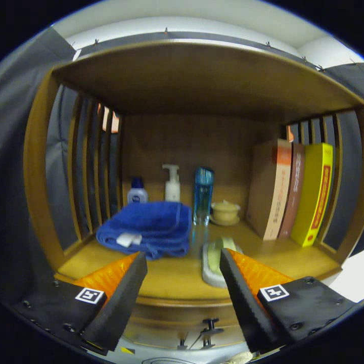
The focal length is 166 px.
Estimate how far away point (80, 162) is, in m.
0.291
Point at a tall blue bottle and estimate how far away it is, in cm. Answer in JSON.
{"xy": [203, 194], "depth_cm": 45.8}
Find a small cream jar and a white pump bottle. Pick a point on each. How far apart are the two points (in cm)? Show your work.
Small cream jar: pixel (225, 212), depth ≈ 43.9 cm
White pump bottle: pixel (171, 184), depth ≈ 47.4 cm
Gap across the image ≈ 17.2 cm
Depth gap = 47.4 − 43.9 = 3.5 cm
Distance = √(gap across the image² + depth gap²) = √(17.2² + 3.5²) = 17.6 cm
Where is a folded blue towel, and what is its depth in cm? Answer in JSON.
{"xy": [148, 227], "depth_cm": 31.1}
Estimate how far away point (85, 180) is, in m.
0.306
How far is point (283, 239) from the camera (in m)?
0.351
